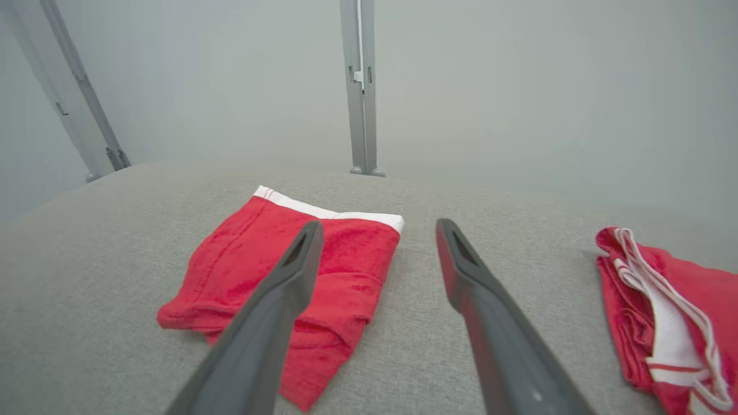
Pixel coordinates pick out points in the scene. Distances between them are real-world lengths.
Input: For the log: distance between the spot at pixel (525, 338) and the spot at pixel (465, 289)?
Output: Around 2.1 centimetres
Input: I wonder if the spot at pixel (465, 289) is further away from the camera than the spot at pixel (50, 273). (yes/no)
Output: No
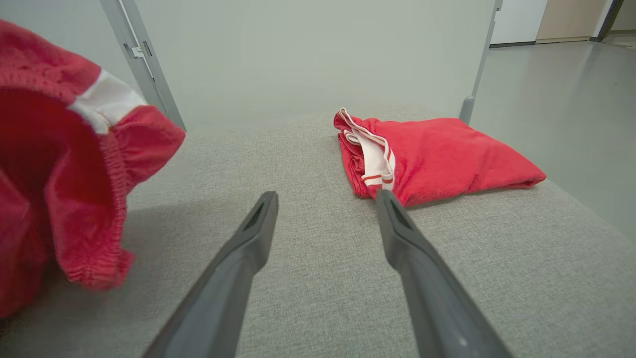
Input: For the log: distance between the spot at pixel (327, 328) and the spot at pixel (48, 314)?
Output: Around 22.0 centimetres
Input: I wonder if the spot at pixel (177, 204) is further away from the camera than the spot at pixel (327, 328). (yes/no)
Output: Yes
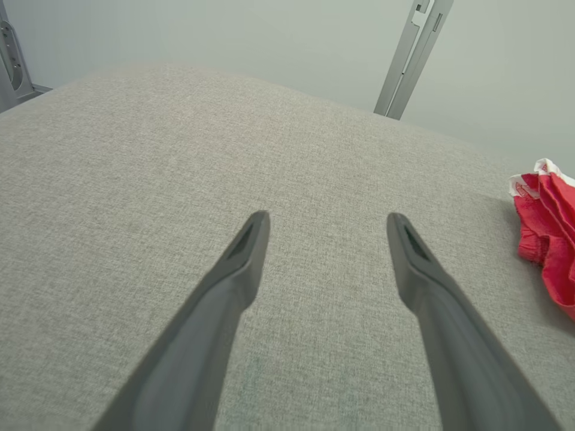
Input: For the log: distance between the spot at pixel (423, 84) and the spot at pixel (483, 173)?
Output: Around 42.4 centimetres
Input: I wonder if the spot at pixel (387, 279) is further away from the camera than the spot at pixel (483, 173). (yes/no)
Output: No
